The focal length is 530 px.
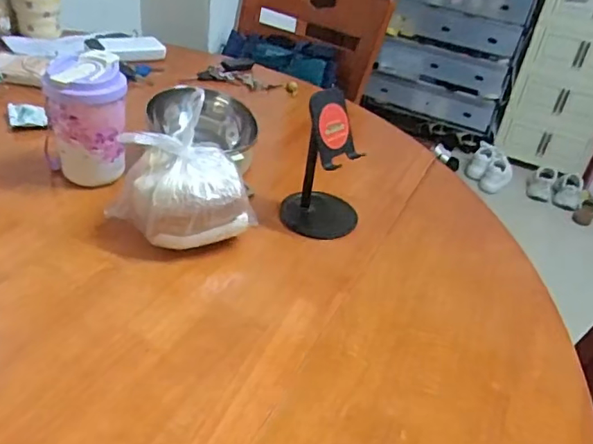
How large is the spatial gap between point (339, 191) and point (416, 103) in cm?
227.6

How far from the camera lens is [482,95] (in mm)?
2638

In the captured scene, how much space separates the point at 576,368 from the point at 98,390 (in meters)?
0.436

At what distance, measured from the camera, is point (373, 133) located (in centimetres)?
85.7

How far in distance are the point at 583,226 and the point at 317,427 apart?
2.237 meters

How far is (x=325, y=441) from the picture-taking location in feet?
1.340

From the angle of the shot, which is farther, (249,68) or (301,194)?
(249,68)

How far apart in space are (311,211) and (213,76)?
48.4cm

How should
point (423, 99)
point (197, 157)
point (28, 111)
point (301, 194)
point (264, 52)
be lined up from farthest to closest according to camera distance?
1. point (423, 99)
2. point (264, 52)
3. point (28, 111)
4. point (301, 194)
5. point (197, 157)

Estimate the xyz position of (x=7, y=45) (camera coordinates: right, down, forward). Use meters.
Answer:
(-0.572, -0.348, 1.042)

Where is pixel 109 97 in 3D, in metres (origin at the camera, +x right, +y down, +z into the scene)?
(-0.213, -0.142, 0.602)

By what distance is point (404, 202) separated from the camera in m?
0.725

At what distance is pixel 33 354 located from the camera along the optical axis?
43.7 cm

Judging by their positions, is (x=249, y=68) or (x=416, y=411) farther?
(x=249, y=68)

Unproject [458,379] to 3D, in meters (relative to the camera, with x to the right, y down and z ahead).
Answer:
(0.148, 0.144, 0.482)

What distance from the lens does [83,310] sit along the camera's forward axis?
1.589 feet

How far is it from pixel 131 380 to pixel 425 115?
2.627 metres

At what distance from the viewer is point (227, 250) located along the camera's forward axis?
0.584 metres

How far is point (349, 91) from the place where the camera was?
134.2cm

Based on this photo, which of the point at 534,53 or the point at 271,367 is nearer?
the point at 271,367

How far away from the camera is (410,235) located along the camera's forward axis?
66.5 centimetres

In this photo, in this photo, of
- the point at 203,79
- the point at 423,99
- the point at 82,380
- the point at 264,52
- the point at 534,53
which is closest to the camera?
the point at 82,380

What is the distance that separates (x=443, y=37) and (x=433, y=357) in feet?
8.204
